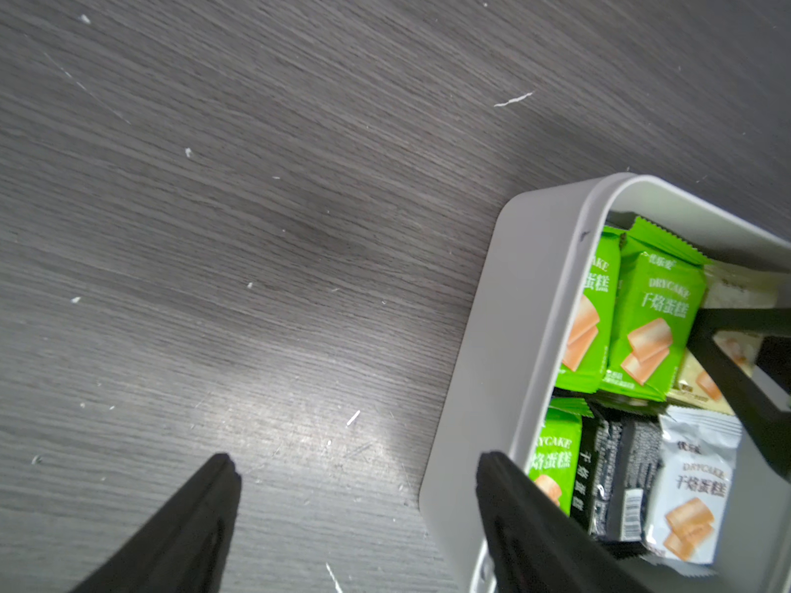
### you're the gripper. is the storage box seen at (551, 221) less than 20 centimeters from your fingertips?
yep

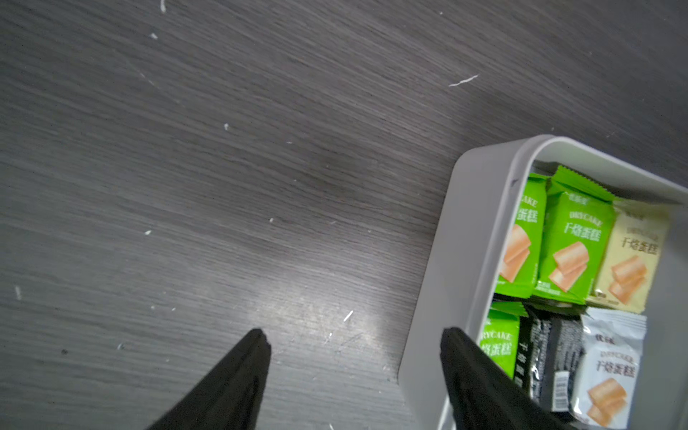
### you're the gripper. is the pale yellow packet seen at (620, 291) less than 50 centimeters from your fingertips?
yep

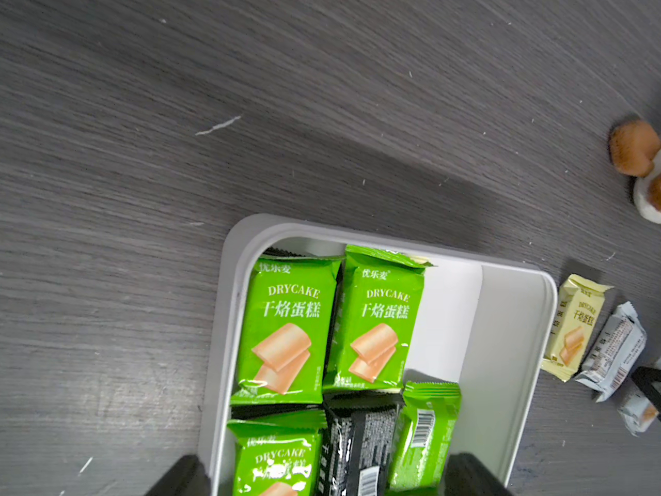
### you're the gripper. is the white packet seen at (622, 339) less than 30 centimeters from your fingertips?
nope

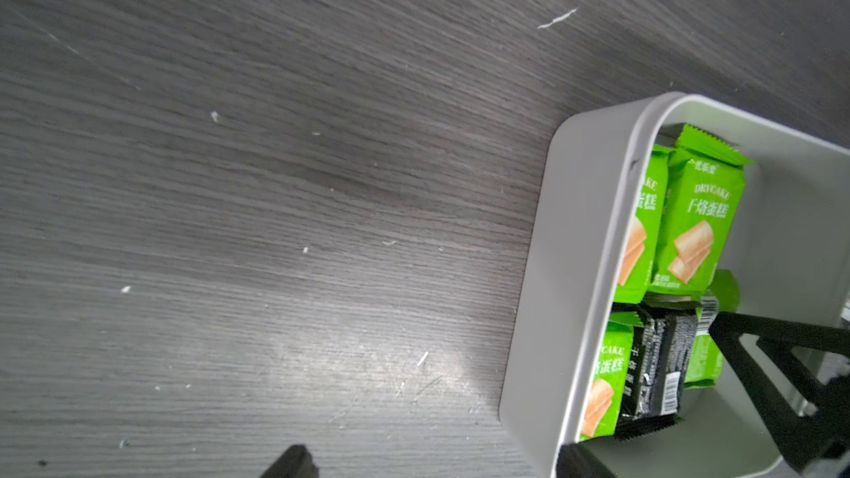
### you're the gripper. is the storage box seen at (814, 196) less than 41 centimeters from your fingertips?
yep

